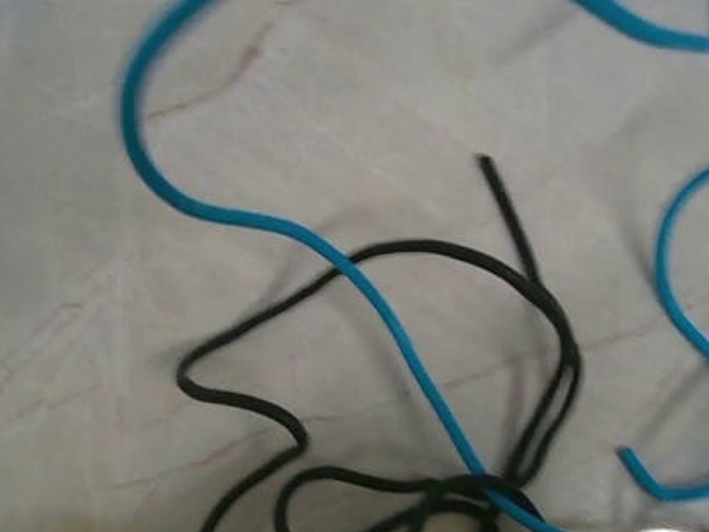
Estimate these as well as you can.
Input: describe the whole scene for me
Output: Blue and black cords lie loosely on a pale, marble-like surface with faint reddish veins. The black one loops around and bunches up near the bottom, with a blue cord crossing over it. More blue cord curves in along the right side.
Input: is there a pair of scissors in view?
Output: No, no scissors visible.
Input: Tell me the distance between the camera and the surface at (x=78, y=43). Answer in a sentence.
Output: The range from the camera to the surface at (x=78, y=43) is 10.3cm.
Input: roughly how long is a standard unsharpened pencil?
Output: About 19 cm.
Input: Check: the surface at (x=230, y=163) nearer than 20cm to camera? True or false?
Output: true
Input: Please estimate how far the surface at (x=230, y=163) lies from the point at (x=385, y=525). Answer in a sentence.
Output: The distance separating the surface at (x=230, y=163) and the point at (x=385, y=525) is roughly 5.9cm.
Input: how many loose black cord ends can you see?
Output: One loose black end is visible.
Input: Tell me the distance between the camera and the point at (x=385, y=525). Answer in a sentence.
Output: From where the picture was taken, the point at (x=385, y=525) is about 9.6cm away.
